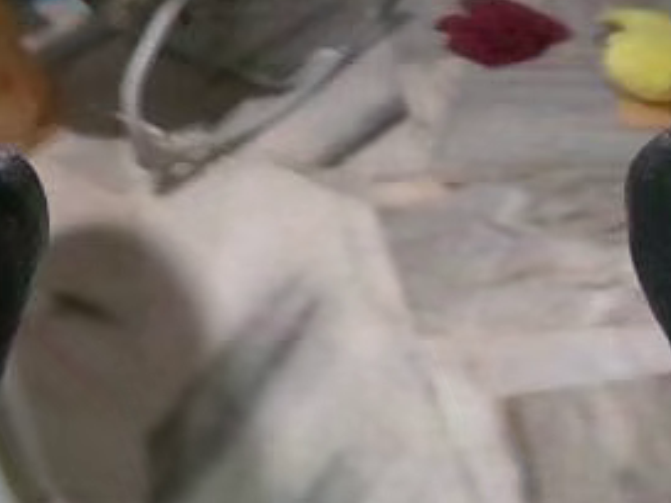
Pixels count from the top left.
Input: What is the direct line distance between the surface at (312, 353) and the surface at (376, 139) (meters)? Leave out the unit.
Output: 0.417
Input: What is the distance between the camera and the surface at (371, 410) (meters)? Leave out the unit.
Output: 1.089
Input: How far is the surface at (356, 183) from where the picture was taken (meters)? Leave out the unit.
Output: 1.374
Input: How distant is the surface at (356, 183) from the surface at (371, 410) (meters)? Leave out the unit.
Output: 0.386
Input: From where the camera is, is the surface at (376, 139) the more distant one compared to the surface at (415, 326)?
Output: yes
